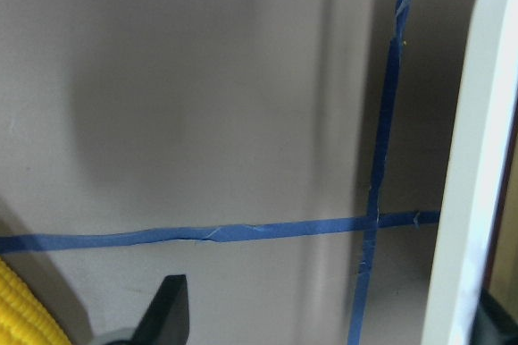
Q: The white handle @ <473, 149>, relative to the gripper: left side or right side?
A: I'd say right.
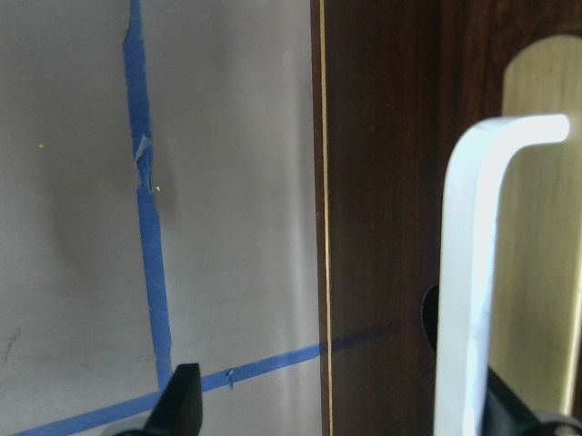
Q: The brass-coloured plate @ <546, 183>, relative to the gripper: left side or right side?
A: I'd say right.
